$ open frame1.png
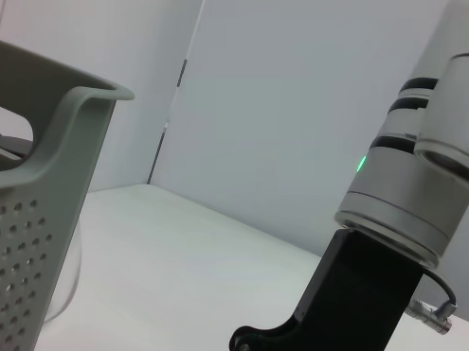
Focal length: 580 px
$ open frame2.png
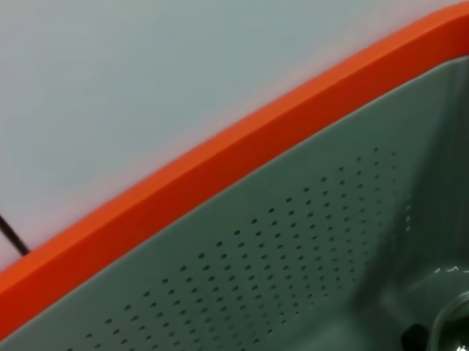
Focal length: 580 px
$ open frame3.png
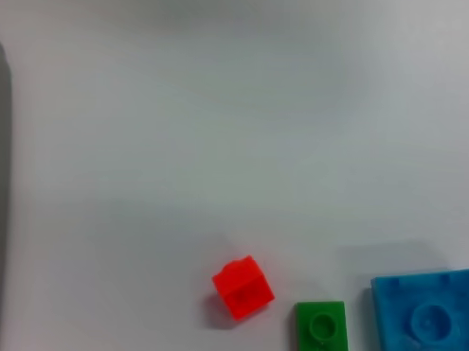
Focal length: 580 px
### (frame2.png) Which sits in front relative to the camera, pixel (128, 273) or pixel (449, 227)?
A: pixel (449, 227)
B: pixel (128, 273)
B

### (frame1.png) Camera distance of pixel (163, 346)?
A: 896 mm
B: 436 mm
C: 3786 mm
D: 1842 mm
B

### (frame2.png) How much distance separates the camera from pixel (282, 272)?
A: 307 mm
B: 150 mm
A

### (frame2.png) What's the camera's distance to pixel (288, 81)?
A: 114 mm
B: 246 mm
B

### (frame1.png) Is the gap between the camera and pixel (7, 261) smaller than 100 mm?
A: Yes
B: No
B

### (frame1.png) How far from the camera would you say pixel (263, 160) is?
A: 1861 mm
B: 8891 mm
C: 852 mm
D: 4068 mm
C

